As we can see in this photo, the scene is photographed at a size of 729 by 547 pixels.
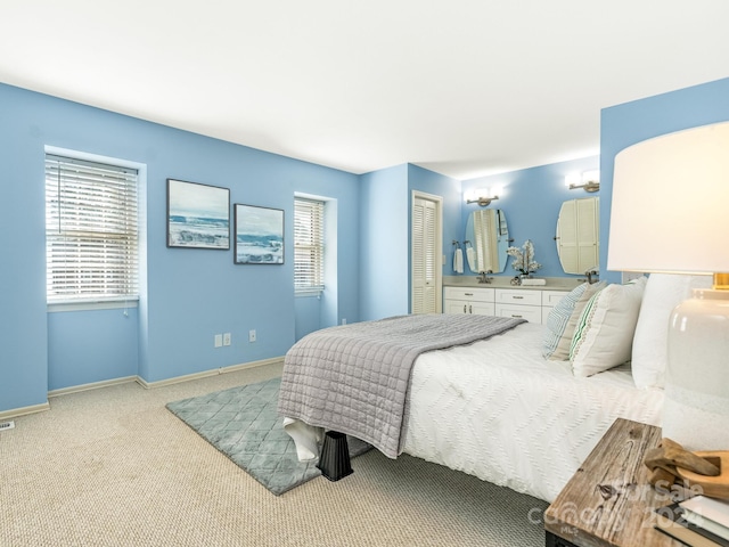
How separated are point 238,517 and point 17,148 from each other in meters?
3.05

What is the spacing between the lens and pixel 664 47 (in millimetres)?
2334

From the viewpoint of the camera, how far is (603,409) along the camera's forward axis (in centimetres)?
132

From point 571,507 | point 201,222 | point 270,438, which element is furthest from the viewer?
point 201,222

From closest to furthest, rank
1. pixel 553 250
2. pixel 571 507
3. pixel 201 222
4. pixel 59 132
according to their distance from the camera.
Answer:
pixel 571 507 → pixel 59 132 → pixel 201 222 → pixel 553 250

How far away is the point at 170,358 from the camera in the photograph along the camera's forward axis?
3.64 metres

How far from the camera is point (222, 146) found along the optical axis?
158 inches

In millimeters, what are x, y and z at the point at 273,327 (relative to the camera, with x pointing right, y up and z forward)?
(-1053, -629, 4480)

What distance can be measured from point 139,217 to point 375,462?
3.07 meters

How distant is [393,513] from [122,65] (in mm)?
3084

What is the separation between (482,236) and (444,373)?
4124 millimetres

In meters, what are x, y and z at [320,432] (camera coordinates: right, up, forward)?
(-0.27, -0.96, 2.33)

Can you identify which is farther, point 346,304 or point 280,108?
point 346,304

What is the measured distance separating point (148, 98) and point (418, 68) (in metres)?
2.10

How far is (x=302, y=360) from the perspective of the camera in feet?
7.07

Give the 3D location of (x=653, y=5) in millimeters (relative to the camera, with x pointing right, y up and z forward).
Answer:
(1471, 1366, 1963)

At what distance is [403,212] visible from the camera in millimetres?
4879

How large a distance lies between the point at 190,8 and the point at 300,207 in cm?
310

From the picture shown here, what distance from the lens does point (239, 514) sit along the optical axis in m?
1.71

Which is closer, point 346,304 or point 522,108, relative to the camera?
point 522,108

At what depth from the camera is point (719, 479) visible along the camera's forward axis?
703 mm

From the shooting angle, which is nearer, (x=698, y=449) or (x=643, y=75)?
(x=698, y=449)

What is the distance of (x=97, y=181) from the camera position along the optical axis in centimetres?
346
